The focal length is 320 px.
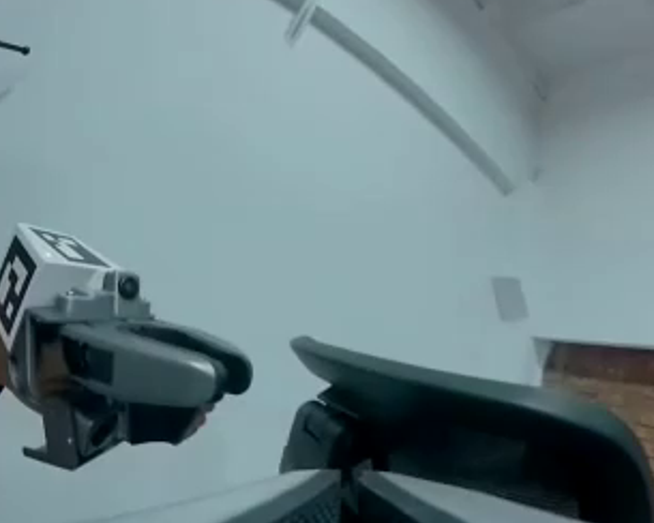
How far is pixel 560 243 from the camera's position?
4.818 feet

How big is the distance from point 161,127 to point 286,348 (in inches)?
28.78

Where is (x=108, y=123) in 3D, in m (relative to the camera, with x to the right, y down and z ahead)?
(-0.583, -0.383, 0.772)

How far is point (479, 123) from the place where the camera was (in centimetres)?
149.4

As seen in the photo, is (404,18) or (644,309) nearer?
(644,309)

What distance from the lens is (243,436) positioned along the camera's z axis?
862 millimetres

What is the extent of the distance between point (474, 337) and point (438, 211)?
2.054ft

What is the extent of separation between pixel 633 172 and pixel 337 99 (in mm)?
1504

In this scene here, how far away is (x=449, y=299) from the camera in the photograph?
1.346m

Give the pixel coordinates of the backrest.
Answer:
(502, 416)

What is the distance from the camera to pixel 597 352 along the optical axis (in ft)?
4.007

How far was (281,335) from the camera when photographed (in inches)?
37.74

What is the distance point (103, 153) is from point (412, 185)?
1.065m

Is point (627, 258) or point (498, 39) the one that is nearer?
point (627, 258)

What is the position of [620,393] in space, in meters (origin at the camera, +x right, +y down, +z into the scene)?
(1.323, 0.555, 1.051)

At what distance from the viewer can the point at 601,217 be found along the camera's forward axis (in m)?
1.330

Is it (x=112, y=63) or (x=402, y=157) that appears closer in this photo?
(x=112, y=63)

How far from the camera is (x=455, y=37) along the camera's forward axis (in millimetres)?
1481
